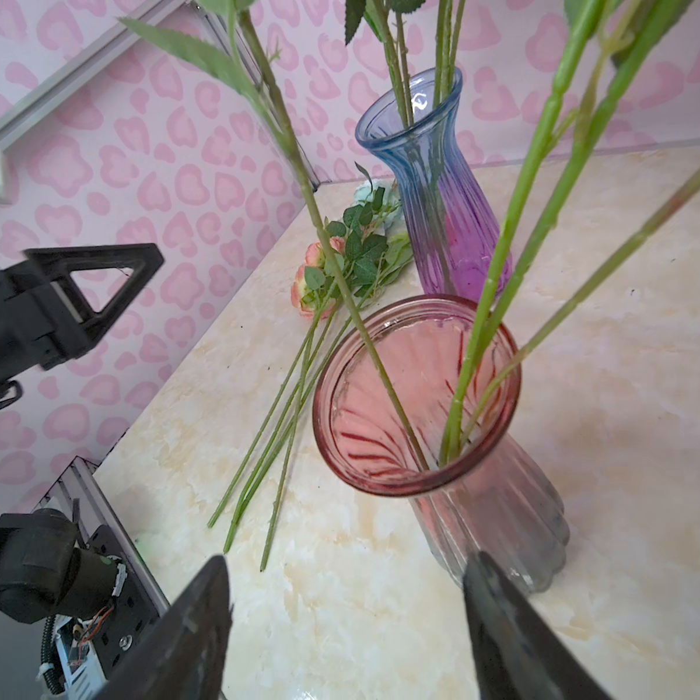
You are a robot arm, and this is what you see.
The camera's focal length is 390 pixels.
**Question:** Would it be wrong to say the pink vase at (x=486, y=504) is in the left half of the picture?
**Answer:** yes

**Question:** If a ripple spread out evenly in all directions from the camera, which object would it pass second, the pink vase at (x=486, y=504) or the purple vase at (x=451, y=220)?
**Answer:** the purple vase

